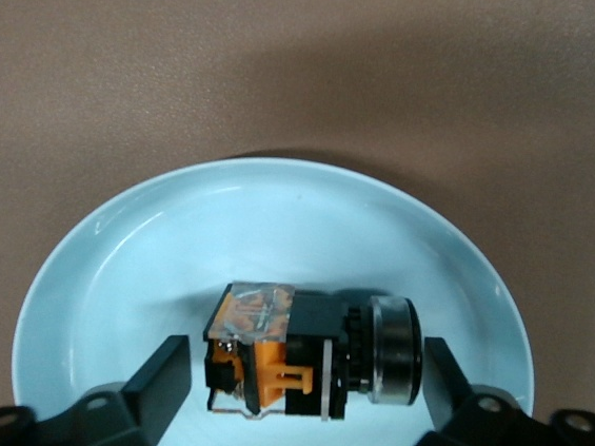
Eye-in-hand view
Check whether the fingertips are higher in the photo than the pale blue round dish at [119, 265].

no

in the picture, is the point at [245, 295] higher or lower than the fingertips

higher

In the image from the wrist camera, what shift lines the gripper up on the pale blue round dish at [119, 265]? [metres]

0.066 m left; 0.043 m up

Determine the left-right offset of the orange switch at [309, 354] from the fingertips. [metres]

0.004 m right

